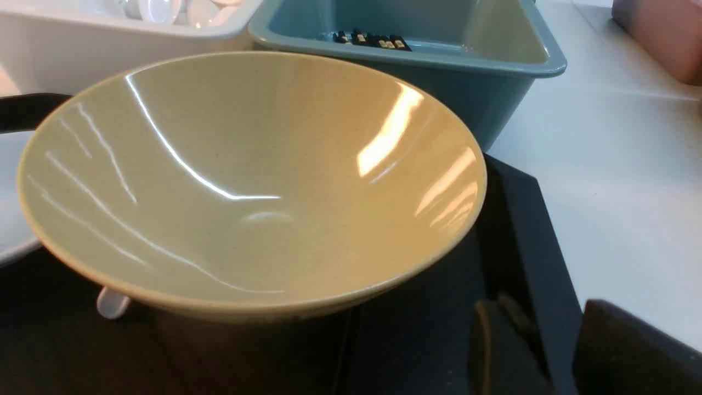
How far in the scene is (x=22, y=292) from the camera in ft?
0.888

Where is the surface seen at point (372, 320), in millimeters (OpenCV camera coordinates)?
(6, 62, 269)

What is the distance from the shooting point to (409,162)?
29.2cm

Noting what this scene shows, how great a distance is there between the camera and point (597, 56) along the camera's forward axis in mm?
601

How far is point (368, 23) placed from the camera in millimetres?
576

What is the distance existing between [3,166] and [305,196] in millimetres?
218

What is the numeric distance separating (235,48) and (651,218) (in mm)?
321

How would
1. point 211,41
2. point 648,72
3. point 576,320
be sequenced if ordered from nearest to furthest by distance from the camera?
point 576,320
point 211,41
point 648,72

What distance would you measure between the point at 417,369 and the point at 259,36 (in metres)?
0.239

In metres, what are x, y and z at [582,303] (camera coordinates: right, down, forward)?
(0.128, 0.056, 0.289)

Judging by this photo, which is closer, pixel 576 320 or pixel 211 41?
pixel 576 320

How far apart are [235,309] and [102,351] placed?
0.118 m

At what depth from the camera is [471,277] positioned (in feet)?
0.975

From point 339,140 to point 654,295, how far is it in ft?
0.699

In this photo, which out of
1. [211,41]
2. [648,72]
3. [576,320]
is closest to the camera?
[576,320]

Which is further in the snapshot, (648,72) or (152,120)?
(648,72)

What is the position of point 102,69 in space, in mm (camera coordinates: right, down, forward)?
(-190, -100, 367)

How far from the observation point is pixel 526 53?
387mm

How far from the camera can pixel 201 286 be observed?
0.261 metres

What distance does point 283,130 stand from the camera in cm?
33.0

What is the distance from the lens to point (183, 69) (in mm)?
299

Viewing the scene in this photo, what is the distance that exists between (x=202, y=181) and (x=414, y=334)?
0.161 meters
